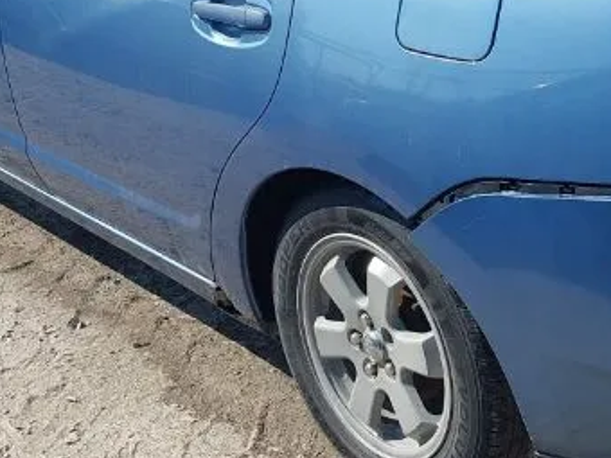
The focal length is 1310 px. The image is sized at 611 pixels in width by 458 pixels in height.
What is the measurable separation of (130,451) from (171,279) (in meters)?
0.60

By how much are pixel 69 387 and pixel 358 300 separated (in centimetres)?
107

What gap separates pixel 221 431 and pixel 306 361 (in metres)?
0.37

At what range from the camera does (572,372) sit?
7.32ft

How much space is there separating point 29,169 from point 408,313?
1.51 meters

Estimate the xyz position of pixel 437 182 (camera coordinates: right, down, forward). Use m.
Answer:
(0.23, -0.08, 2.28)

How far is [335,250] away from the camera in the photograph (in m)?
2.71

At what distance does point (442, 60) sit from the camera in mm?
2219

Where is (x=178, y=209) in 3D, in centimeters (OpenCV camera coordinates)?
(-29, -5, 309)

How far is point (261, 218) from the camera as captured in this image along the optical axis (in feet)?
9.49

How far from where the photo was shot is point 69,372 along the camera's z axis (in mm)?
3541

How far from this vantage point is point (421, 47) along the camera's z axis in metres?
2.26

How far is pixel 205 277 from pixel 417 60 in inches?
41.9

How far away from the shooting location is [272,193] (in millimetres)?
2803

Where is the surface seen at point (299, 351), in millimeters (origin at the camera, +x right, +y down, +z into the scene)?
(-11, 272, 2965)

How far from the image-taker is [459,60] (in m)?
2.19

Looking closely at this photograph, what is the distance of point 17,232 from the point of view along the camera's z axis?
4.42 m
